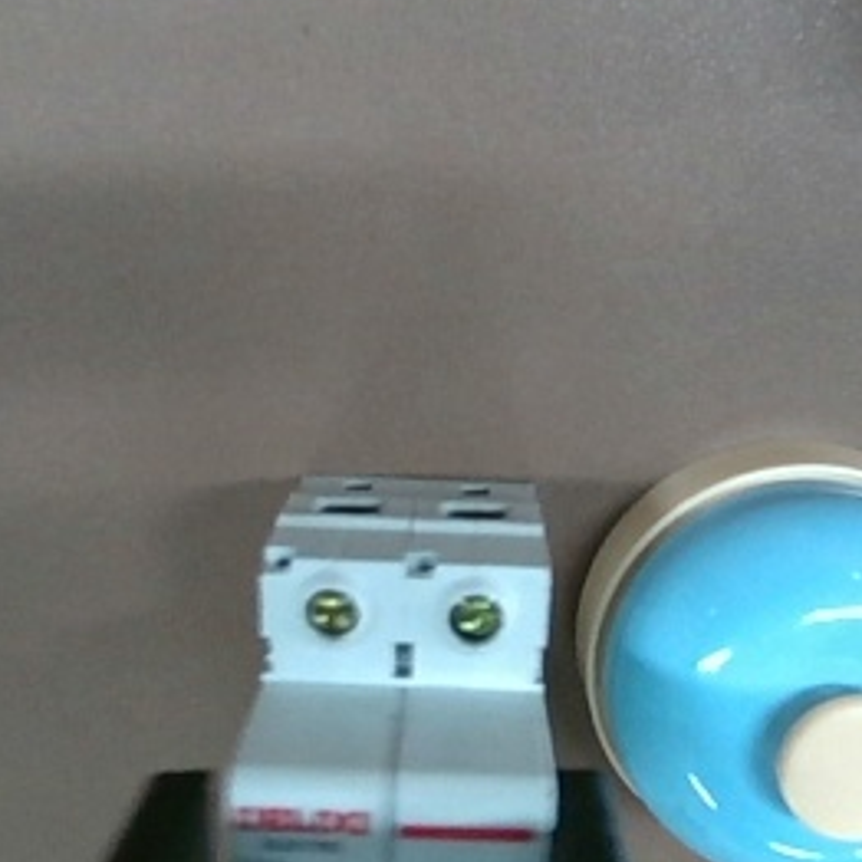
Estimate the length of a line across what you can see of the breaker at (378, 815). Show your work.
Physical span: about 3.6 cm
Edge pixels: (228, 815), (554, 815)
Span in pixels = 554 - 228 = 326 px
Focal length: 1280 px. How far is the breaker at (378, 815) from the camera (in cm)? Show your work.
Distance = focal length * physical span / span in pixels = 1280 * 3.6 / 326 = 14.1 cm
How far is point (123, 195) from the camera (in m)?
0.187
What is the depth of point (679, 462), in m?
0.195
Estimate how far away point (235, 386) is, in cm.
19.3
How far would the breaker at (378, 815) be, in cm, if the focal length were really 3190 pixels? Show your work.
Distance = focal length * physical span / span in pixels = 3190 * 3.6 / 326 = 35.2 cm
